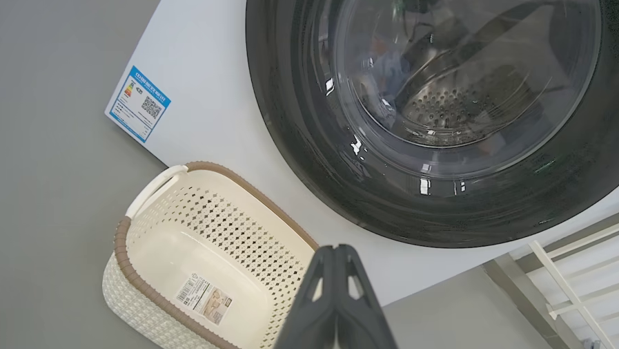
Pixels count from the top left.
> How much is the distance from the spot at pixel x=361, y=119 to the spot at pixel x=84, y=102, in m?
0.433
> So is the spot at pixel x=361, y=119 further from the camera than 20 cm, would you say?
Yes.
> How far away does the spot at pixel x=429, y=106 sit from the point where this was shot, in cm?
42.1
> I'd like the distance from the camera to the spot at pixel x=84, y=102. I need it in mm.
553
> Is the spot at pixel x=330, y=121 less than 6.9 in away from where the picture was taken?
No.
